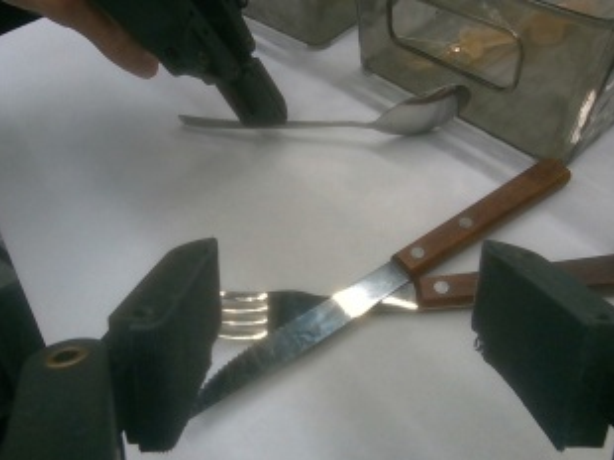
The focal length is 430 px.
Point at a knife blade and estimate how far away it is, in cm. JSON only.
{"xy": [325, 322], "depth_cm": 18.5}
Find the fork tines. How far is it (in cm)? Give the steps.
Location: (248, 308)
Edges: (243, 292), (243, 340)
Span in the image = 340 - 292 = 48 px
Actual span: about 2.2 cm
Distance from the camera = focal length * actual span / span in the image = 430 * 2.2 / 48 = 19.7 cm
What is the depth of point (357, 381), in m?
0.171
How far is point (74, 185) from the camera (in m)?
0.271
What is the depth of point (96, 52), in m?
0.369
